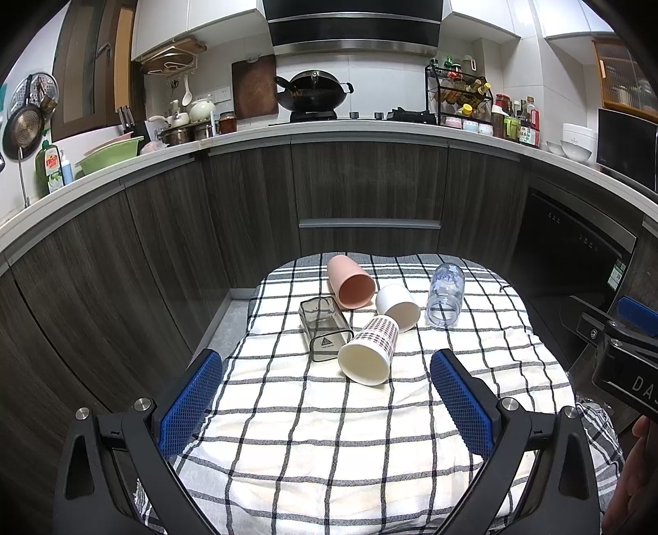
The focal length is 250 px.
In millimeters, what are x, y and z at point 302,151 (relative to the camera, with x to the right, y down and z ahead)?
(-87, -473, 847)

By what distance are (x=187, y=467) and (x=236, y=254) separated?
1.001 meters

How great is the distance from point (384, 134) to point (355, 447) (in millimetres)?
918

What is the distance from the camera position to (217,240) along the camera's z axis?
1.078 metres

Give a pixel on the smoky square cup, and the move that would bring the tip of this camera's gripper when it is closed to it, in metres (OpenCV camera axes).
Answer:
[325,327], offset (-0.001, 0.036, 0.239)

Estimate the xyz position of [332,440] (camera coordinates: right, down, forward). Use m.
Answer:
(0.008, 0.196, 0.264)

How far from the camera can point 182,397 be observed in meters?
0.071

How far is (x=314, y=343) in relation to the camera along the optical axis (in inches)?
15.87

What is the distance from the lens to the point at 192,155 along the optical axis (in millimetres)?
802

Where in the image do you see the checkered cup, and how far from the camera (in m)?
[369, 350], 0.307 m

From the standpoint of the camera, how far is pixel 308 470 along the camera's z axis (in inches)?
9.08

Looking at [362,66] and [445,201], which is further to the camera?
[362,66]

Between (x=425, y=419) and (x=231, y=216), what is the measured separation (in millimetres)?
1017

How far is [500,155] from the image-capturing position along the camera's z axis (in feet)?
2.481

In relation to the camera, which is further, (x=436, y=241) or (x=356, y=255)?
(x=436, y=241)

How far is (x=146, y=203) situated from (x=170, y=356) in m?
0.505

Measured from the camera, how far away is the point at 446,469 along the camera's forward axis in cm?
21.1

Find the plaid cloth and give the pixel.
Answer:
[329,453]

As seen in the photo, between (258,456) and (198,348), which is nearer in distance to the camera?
(258,456)

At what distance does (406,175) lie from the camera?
0.870 metres
